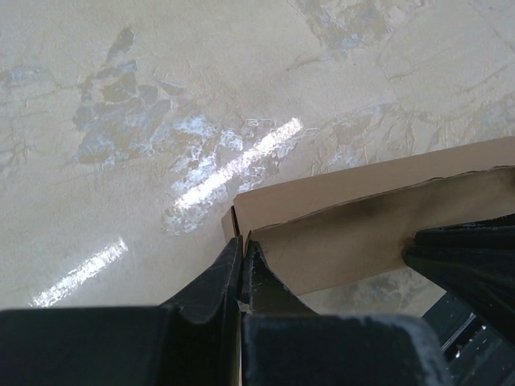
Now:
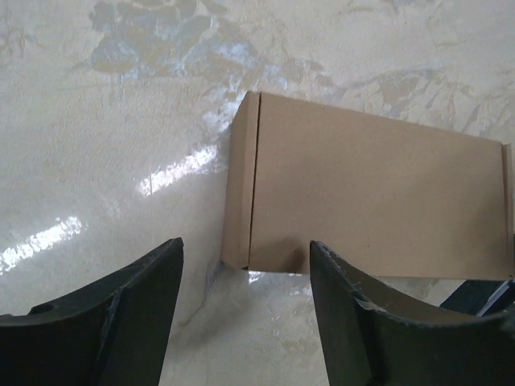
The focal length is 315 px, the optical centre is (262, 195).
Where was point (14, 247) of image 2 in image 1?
hidden
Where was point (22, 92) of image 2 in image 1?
[29, 191]
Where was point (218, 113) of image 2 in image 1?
[184, 181]
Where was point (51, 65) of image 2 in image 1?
[48, 165]
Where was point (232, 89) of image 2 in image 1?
[194, 158]
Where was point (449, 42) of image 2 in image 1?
[402, 73]
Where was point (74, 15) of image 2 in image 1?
[61, 122]
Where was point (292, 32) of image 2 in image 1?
[244, 97]
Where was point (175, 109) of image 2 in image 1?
[147, 184]
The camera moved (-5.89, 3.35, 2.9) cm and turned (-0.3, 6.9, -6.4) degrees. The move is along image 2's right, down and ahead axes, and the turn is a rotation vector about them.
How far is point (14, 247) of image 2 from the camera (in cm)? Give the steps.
Match in image 1: hidden, so can't triangulate
Depth by eye ≈ 16.5 cm
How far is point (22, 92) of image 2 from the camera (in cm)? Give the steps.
Match in image 1: (29, 191)
Lens distortion: small
Without the rotation = (29, 191) rotated by (0.3, -6.9, 6.4) degrees = (-33, 158)
Parallax in y = 158 - 92 = 66 px
Pixels from centre = 158 - 195 = -37 px
Depth = (focal length × move down - pixels from centre × move ahead) / parallax = (315 × 3.35 - (-37) × 2.9) / 66 = (1055.25 - (-107.3)) / 66 = 1162.55 / 66 = 17.6 cm
